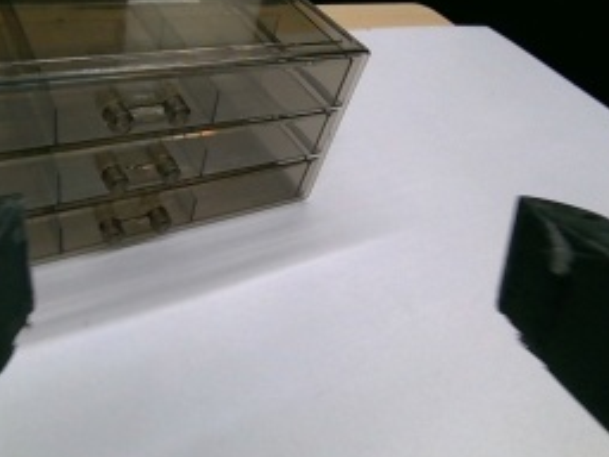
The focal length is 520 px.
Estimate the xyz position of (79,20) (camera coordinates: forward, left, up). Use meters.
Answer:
(0.281, 0.131, 0.122)

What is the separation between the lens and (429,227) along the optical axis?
34.2cm

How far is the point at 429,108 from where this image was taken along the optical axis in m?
0.454

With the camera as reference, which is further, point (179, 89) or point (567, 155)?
point (567, 155)

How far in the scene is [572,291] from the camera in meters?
0.085

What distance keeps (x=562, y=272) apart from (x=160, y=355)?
177mm

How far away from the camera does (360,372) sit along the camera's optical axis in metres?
0.250

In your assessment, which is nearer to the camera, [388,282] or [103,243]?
[103,243]

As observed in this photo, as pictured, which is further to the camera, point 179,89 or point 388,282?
point 388,282

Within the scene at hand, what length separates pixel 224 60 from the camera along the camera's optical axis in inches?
8.36

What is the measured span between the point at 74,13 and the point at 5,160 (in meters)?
0.136

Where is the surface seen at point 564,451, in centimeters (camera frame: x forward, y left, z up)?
(26.1, -11.9, -10.3)

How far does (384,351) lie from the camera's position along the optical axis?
0.865 feet

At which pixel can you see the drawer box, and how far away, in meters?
[72,103], 0.185 meters

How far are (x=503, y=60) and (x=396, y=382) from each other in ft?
1.454

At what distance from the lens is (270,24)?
29.3cm

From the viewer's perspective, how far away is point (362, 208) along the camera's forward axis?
0.334 meters

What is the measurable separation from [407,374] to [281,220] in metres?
0.106
